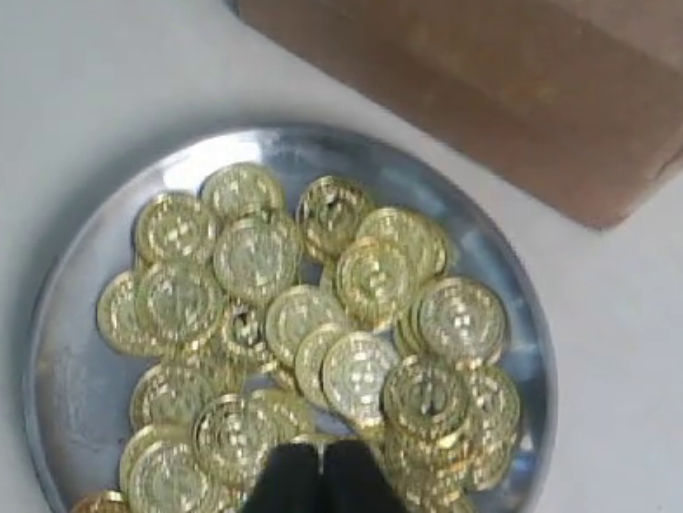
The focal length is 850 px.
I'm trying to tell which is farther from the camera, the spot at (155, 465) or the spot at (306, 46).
spot at (306, 46)
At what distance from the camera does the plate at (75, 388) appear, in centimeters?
32.4
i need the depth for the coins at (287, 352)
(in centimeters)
33.9
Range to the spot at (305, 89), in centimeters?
39.0
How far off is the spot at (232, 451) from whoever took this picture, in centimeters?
31.8
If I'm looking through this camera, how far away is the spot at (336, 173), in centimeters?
36.9
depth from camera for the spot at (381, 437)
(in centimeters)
33.1
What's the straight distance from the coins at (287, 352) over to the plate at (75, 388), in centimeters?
8.3
